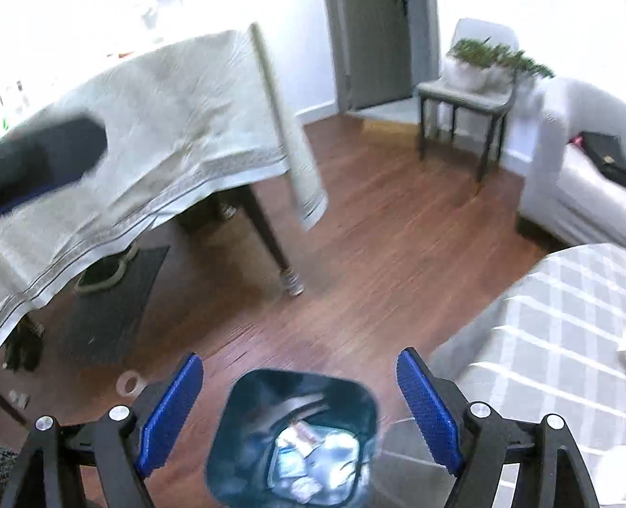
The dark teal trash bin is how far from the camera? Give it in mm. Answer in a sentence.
The depth is 532 millimetres.
